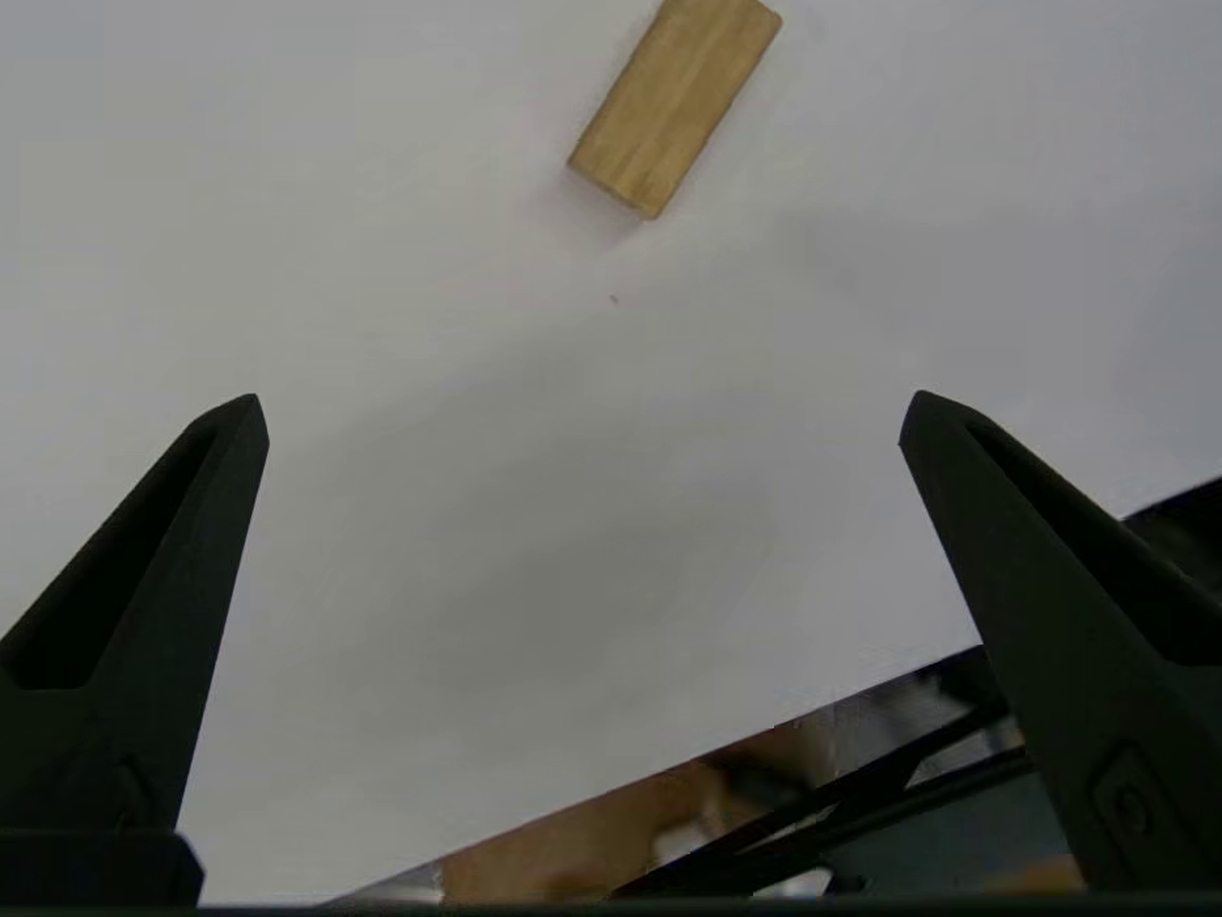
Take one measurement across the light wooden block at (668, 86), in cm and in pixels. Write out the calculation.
Physical span ≈ 2.8 cm
Edges: (629, 61), (719, 119)
Apparent span = √((719 − 629)² + (119 − 61)²) = 107 px
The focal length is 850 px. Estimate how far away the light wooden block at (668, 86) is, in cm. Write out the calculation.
Distance = focal length × physical span ÷ apparent span = 850 × 2.8 ÷ 107 = 22.2 cm
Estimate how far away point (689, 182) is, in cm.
25.7
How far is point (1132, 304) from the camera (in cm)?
26.2
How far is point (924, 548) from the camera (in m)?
0.286
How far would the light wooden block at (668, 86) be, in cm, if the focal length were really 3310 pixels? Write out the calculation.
Distance = focal length × physical span ÷ apparent span = 3310 × 2.8 ÷ 107 = 86.6 cm
